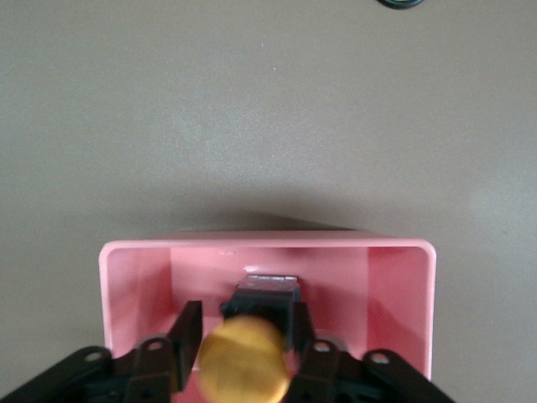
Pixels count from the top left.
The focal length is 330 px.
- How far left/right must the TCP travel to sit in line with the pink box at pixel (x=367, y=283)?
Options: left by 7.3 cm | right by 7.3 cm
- right by 7.3 cm
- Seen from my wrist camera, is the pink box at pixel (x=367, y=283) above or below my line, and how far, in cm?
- up by 0.3 cm
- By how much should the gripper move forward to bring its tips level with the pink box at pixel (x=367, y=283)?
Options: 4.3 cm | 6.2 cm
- 4.3 cm
